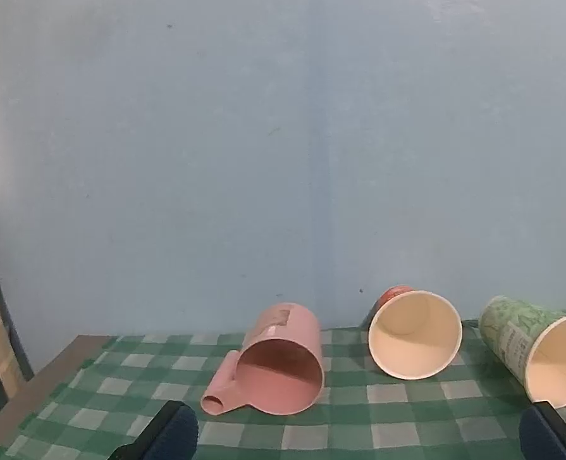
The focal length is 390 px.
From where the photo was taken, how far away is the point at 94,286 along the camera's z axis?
48.6 centimetres

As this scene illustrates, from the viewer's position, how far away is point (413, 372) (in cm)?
33.9

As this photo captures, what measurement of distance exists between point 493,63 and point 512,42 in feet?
0.148

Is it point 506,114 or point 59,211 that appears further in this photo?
point 59,211

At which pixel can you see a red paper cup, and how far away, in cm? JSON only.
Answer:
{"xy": [414, 326], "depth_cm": 36.1}

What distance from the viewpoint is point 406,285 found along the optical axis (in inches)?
17.73

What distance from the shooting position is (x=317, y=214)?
0.446 meters

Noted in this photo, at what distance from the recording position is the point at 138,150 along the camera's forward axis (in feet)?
1.476

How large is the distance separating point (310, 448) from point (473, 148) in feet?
1.211

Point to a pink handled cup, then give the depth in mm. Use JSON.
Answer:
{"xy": [280, 370], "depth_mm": 365}

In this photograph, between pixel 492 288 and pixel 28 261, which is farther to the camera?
pixel 28 261

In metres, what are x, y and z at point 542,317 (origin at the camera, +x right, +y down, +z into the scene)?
(0.215, 0.068, 0.265)

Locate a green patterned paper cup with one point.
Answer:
(546, 348)

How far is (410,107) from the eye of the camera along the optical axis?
0.414 m

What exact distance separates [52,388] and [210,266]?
0.243 m

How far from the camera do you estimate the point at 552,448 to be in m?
0.067

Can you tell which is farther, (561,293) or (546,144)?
(561,293)

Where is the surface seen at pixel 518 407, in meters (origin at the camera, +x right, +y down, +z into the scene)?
(0.198, 0.148, 0.262)

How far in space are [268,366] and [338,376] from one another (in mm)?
69

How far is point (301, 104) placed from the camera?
425 mm
